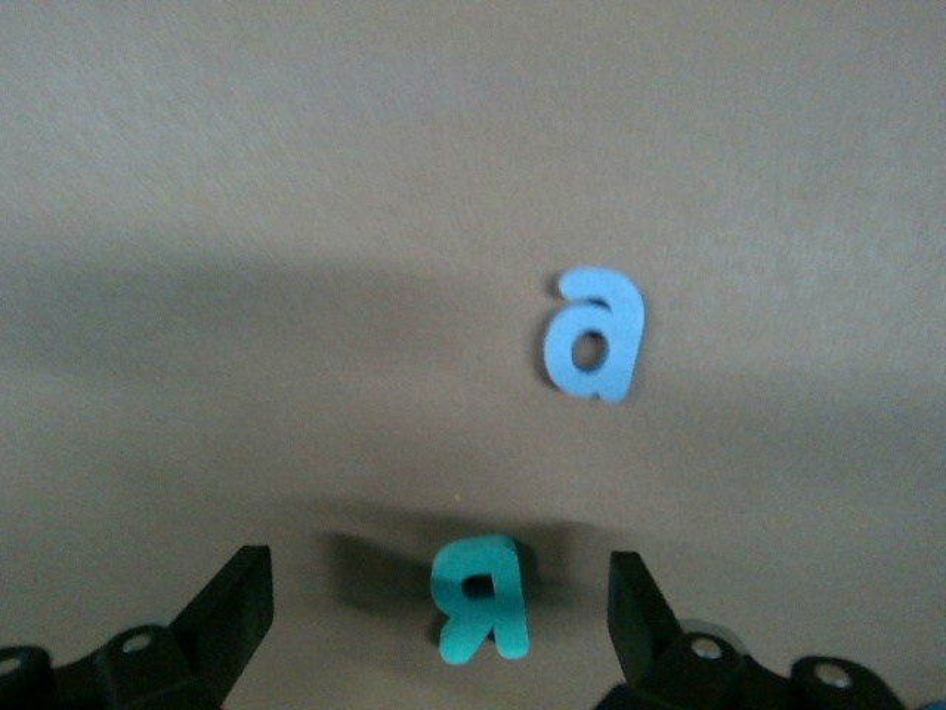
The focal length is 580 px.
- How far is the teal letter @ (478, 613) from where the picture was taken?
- Approximately 6.3 inches.
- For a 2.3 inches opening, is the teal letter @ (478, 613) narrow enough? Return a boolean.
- True
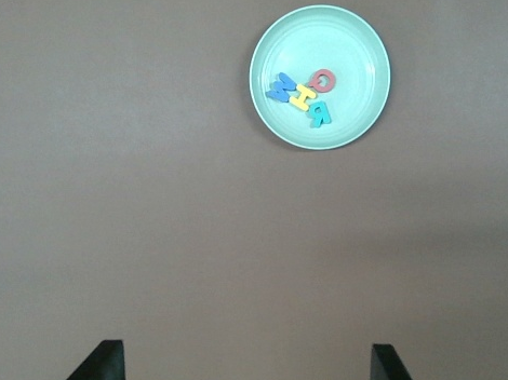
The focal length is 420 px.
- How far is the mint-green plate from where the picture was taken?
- Approximately 23.6 inches.
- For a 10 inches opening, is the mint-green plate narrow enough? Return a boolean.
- True
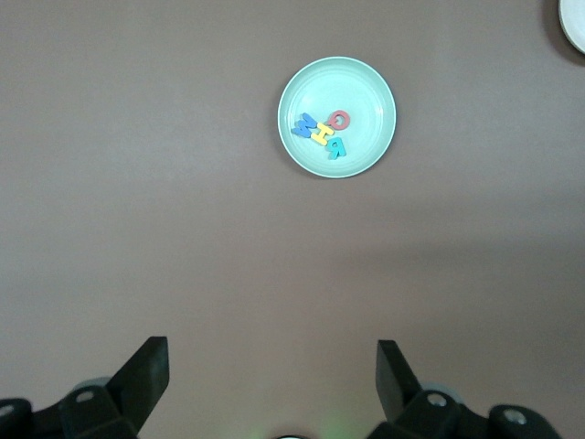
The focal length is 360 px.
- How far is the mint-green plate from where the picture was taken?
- Approximately 23.8 inches.
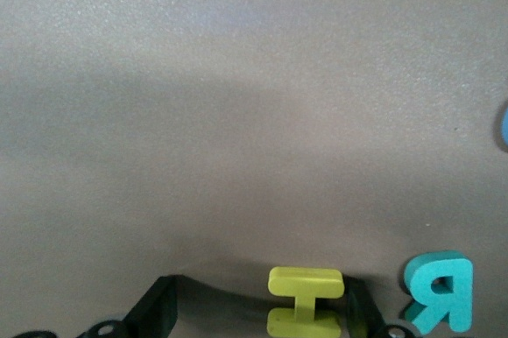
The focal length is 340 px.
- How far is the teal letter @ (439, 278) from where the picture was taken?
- Approximately 5.7 inches.
